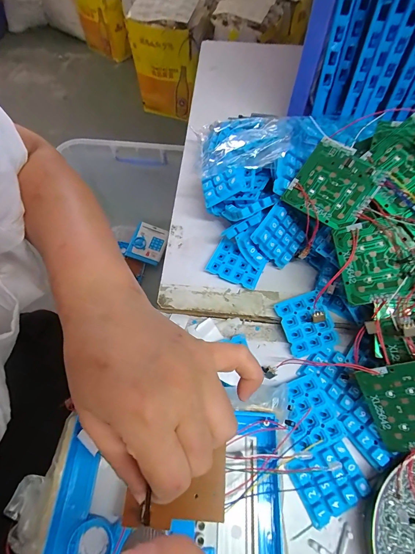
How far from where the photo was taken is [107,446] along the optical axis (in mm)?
164

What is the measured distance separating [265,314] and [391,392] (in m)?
0.127

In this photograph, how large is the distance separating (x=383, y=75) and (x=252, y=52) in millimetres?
348

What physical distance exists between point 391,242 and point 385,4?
0.295 metres

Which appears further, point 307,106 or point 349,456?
point 307,106

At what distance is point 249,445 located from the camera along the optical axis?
0.238m

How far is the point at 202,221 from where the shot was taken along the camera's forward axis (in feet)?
1.206

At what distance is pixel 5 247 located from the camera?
0.255 metres

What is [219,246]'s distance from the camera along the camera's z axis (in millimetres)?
344

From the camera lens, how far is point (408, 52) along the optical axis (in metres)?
0.343

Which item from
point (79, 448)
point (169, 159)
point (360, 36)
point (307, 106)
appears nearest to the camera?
point (79, 448)

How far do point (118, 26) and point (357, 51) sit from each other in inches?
66.30

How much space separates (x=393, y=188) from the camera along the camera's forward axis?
0.263m

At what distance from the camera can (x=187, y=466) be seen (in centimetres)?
15.1

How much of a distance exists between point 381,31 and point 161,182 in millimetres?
770

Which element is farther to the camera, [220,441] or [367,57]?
[367,57]

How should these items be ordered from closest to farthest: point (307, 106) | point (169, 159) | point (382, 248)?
1. point (382, 248)
2. point (307, 106)
3. point (169, 159)

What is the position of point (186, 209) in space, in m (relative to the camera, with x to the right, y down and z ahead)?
(-0.028, -0.090, 0.380)

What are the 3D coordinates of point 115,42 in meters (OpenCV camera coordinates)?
(-0.526, -1.341, 1.640)

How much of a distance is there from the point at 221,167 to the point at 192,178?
0.100m

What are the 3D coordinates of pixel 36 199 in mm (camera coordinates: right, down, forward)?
(-149, -68, 249)

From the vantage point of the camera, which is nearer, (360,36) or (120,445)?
(120,445)

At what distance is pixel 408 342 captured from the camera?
0.806 ft
